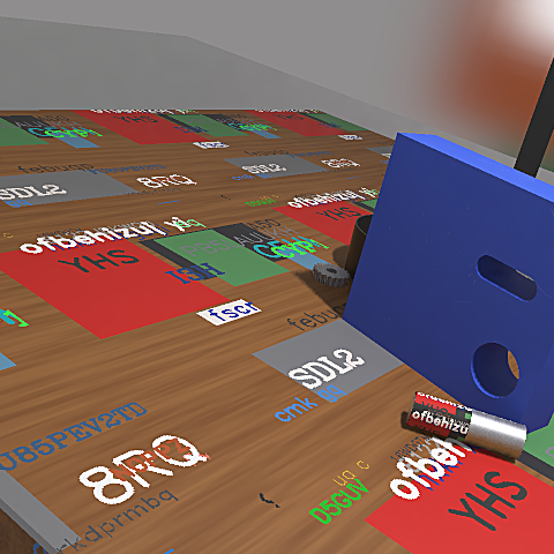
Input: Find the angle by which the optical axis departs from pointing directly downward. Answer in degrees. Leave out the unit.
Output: 68
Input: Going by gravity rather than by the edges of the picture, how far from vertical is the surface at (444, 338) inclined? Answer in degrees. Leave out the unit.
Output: 0
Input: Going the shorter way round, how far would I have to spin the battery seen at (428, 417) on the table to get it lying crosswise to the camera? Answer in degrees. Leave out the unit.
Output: 13
